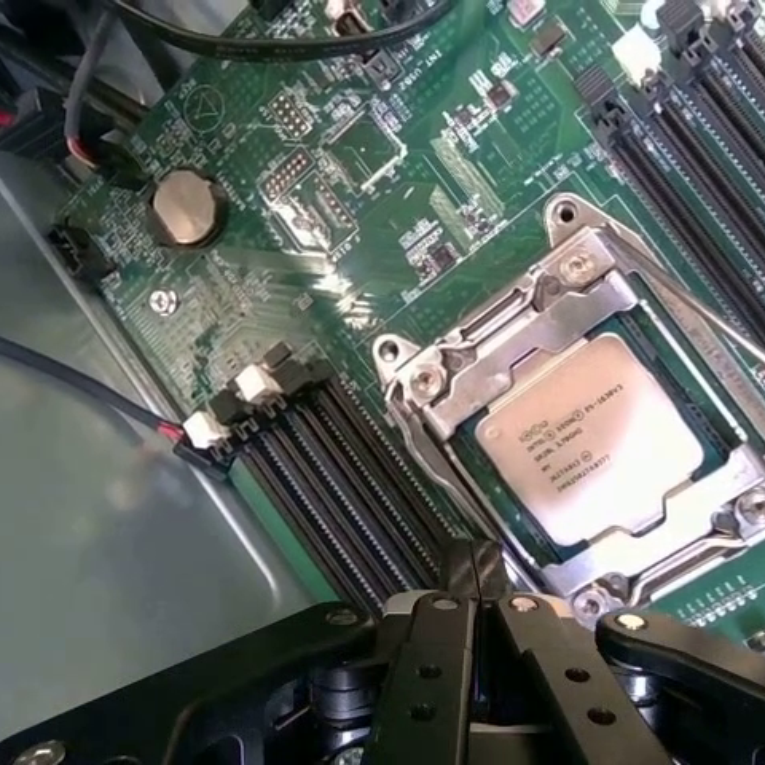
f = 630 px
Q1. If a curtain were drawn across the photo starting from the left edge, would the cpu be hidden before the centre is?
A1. no

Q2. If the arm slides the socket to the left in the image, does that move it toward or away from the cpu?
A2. away from

